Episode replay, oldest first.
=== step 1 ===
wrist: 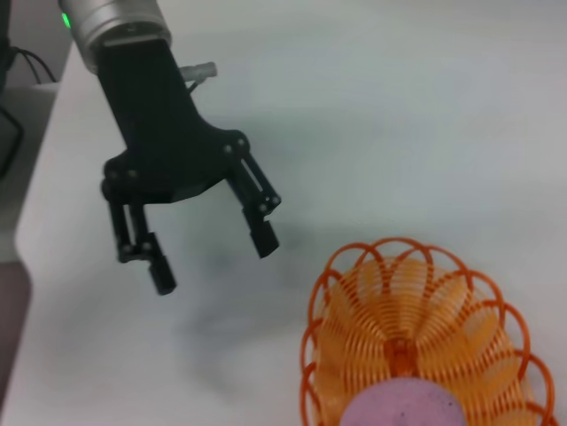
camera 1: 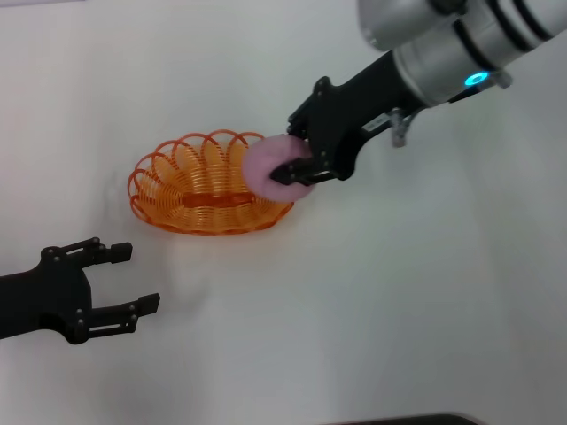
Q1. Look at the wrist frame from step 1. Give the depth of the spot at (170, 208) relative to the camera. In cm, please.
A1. 42.2 centimeters.

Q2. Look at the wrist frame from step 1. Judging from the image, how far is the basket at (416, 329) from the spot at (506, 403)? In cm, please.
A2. 6.5 centimeters.

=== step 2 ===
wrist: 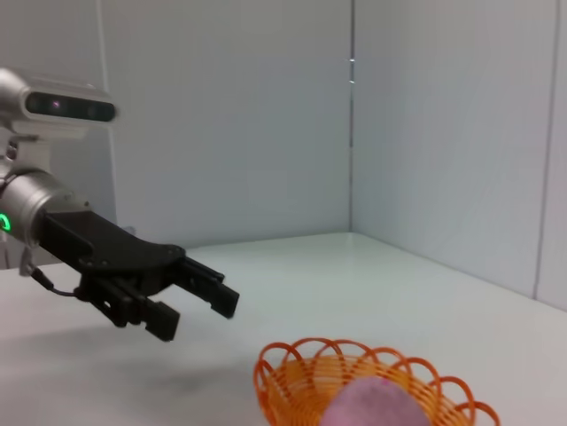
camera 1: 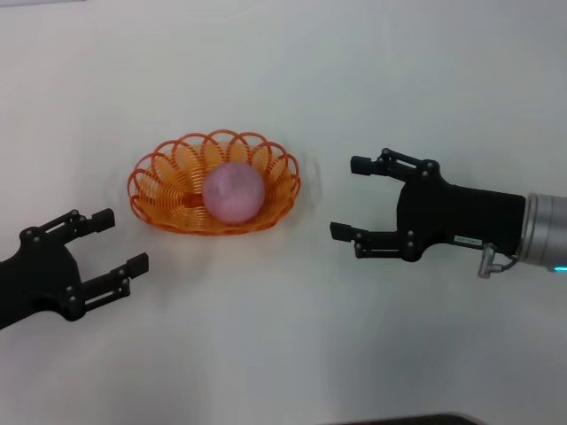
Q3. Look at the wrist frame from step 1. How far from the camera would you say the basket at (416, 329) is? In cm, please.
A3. 33.0 centimeters.

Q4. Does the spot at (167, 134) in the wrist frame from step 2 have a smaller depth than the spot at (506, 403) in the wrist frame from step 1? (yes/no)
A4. No.

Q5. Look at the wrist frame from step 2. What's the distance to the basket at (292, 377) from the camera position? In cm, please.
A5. 38.1 centimeters.

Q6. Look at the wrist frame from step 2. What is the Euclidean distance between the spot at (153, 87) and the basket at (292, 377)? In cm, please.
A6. 55.6 centimeters.

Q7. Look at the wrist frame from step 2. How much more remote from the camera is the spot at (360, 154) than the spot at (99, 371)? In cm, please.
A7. 47.1 centimeters.

